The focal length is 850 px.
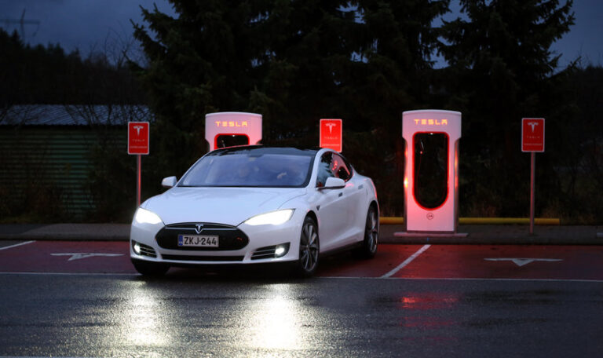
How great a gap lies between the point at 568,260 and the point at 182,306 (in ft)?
22.0

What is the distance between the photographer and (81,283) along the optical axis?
991 centimetres

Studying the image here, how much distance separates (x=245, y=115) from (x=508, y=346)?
11785 millimetres

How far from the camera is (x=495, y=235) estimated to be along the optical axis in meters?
15.7

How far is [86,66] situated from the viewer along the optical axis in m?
34.2

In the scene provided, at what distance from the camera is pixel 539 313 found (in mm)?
7660

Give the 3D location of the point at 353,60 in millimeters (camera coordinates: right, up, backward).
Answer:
(1425, 3247, -23094)

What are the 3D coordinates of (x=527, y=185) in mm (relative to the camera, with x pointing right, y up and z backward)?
(5841, -173, -21891)

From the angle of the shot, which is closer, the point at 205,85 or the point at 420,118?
the point at 420,118

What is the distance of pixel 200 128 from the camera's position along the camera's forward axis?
2230 cm

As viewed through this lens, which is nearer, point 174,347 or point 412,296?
point 174,347

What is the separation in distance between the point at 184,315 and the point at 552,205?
1533 centimetres

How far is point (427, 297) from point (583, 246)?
22.6 ft

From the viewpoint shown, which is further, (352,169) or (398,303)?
(352,169)

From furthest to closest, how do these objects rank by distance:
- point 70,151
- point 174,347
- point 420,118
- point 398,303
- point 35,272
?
point 70,151, point 420,118, point 35,272, point 398,303, point 174,347

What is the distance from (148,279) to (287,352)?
4.55m

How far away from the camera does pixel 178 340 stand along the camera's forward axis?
21.2ft

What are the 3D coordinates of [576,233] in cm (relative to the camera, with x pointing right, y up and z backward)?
(520, -103, -1600)

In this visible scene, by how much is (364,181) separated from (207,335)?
6.75 metres

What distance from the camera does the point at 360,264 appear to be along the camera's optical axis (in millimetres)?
12000

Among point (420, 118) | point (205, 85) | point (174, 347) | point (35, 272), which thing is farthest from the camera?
point (205, 85)

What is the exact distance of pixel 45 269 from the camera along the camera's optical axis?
11.4m

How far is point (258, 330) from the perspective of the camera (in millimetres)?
6820
